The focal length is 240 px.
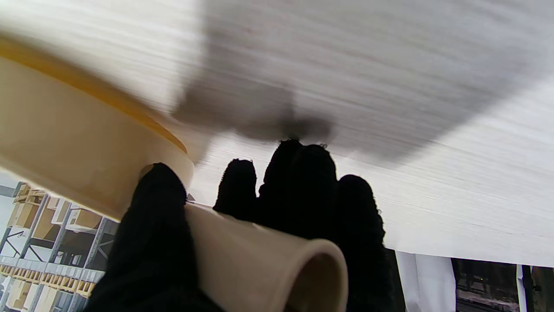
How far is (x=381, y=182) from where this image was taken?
15.6 cm

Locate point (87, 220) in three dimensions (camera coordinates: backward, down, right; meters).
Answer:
(-0.719, 0.182, -0.550)

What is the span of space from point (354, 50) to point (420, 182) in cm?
11.1

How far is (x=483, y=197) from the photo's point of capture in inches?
5.56

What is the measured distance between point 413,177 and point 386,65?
9.4 centimetres

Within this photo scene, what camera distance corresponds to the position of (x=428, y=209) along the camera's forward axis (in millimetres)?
191

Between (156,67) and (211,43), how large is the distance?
3.2 cm

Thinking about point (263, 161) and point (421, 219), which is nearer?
point (263, 161)

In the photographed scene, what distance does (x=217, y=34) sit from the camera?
0.228 ft

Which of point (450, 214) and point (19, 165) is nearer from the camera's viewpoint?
point (19, 165)

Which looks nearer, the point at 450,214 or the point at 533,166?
the point at 533,166

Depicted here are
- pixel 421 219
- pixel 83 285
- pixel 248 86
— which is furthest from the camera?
pixel 83 285

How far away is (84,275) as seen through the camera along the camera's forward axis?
2.199 ft

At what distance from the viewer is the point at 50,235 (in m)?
0.681

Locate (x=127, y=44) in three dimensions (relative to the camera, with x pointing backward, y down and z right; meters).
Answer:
(-0.083, -0.041, -0.049)

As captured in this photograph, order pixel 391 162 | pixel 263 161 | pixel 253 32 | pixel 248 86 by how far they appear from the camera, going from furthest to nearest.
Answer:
pixel 263 161 > pixel 391 162 > pixel 248 86 > pixel 253 32

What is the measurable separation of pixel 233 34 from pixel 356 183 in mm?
66

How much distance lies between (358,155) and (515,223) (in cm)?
15.5

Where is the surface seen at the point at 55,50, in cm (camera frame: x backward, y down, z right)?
(-9.0, -4.3, -8.2)

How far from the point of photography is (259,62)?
3.01 inches

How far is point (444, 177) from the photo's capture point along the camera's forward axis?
127 mm

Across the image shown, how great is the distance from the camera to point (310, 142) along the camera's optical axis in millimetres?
123

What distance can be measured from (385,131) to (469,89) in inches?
1.30
